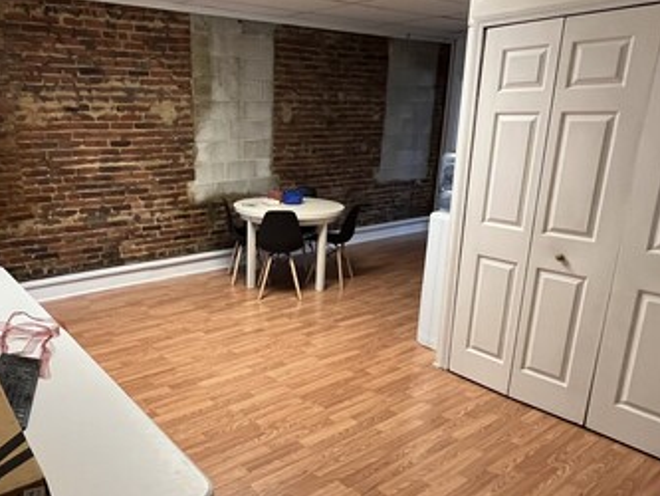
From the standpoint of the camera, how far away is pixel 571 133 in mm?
2824

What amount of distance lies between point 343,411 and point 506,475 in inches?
33.3

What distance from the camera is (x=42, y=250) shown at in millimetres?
4226

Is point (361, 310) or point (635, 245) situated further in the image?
point (361, 310)

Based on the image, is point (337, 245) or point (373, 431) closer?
point (373, 431)

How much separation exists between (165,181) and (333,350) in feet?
8.16

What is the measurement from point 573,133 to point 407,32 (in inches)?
171

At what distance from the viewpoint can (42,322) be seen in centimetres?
179

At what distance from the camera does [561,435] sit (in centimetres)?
287

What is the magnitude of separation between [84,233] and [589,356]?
3.95 meters

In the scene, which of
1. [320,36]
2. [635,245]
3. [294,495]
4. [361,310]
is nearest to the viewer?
[294,495]

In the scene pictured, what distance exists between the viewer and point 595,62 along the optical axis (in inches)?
107

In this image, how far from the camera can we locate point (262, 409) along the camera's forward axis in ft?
9.35

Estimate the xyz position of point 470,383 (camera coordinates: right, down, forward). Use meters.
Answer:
(0.83, 0.86, 3.37)

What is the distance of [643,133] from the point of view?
8.60ft

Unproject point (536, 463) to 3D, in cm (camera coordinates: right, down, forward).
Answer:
(95, 104, 261)

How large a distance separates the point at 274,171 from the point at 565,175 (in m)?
3.55

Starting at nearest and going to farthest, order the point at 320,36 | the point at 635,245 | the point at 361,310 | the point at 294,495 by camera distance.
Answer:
1. the point at 294,495
2. the point at 635,245
3. the point at 361,310
4. the point at 320,36

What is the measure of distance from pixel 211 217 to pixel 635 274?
12.5 ft

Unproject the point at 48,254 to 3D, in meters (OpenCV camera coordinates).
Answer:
(-2.51, 0.06, 4.27)

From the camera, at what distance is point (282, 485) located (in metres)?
2.26

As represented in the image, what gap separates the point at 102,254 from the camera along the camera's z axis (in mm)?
4624

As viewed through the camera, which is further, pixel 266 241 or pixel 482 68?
pixel 266 241
